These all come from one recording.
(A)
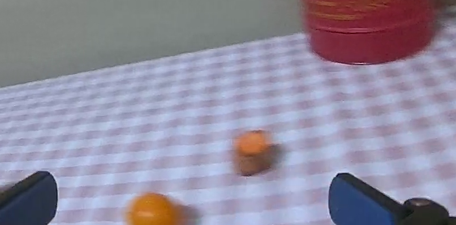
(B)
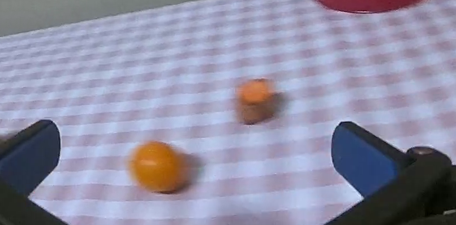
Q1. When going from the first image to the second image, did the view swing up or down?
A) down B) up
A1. A

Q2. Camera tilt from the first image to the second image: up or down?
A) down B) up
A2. A

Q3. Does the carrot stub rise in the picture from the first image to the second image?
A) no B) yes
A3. B

